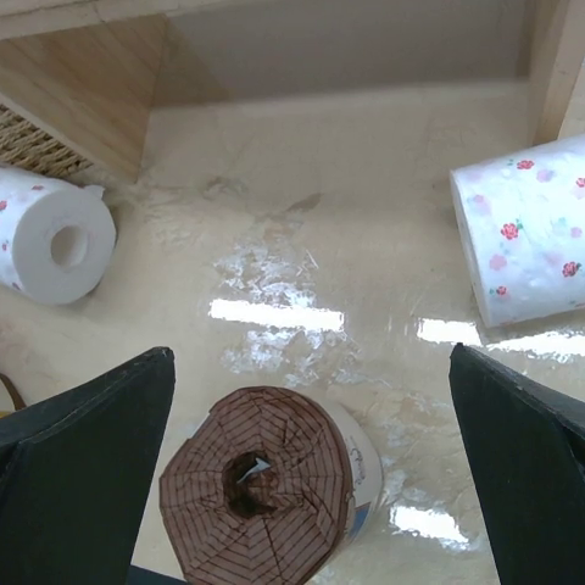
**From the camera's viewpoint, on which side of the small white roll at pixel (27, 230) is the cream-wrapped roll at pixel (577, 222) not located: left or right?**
Left

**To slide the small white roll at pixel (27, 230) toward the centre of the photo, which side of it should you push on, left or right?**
Left

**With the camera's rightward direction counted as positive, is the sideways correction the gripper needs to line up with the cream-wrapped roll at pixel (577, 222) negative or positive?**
Positive

